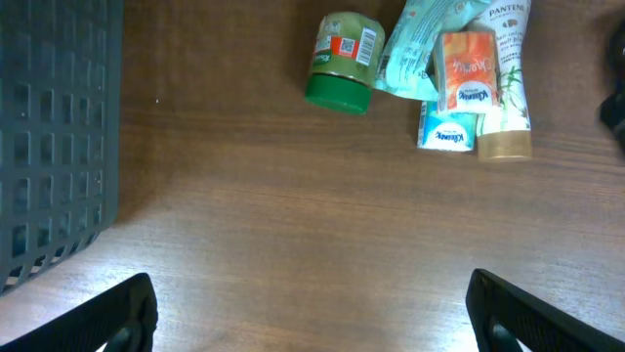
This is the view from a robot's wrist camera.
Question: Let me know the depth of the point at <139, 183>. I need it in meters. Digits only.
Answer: 0.387

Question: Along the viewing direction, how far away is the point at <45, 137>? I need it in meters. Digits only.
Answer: 0.264

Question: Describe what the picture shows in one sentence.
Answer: A wooden surface holds a green-capped container, two small Kleenex packs, a teal packet and a white tube near its far edge, with a grey plastic basket on the left and dark gripper fingers at the bottom.

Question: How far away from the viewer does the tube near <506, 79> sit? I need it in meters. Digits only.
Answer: 0.304

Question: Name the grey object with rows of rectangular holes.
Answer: A plastic basket

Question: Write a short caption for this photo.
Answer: Small packaged items sit on a wooden surface beside a grey basket.

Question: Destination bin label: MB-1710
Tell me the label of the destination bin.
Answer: The destination bin is labelled MB-1710.

